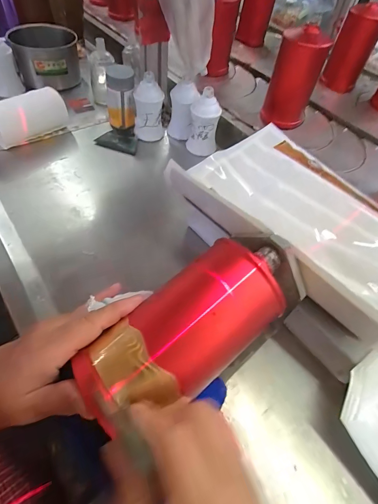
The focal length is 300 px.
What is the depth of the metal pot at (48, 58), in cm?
67.5
